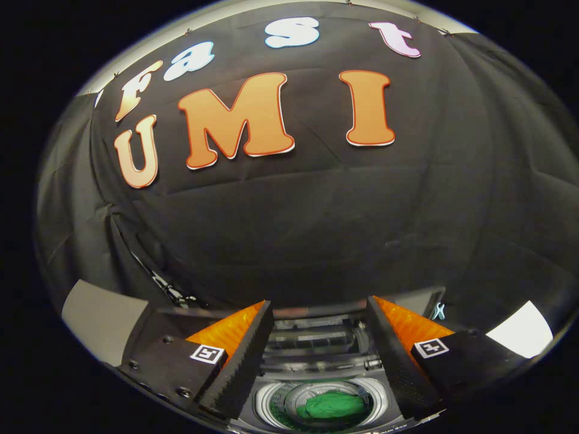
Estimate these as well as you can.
Q: Tell me the distance from the camera to point (258, 238). Measure in inches. Roughly is fine. Number only.
A: 29
Q: Please compute the straight-line distance between point (258, 238) and the black cloth wall near (348, 229). Measure in inches. Roughly is fine. Number only.
A: 13
Q: Which is closer to where the photo was taken from, the black cloth wall near (348, 229) or point (207, 238)?
A: black cloth wall near (348, 229)
Q: For this image, determine the depth of point (291, 298). Measure in inches. Roughly is fine. Number only.
A: 35
Q: From point (349, 252), how far is point (465, 136) (inches)? Roughly is fine. Number only.
A: 28
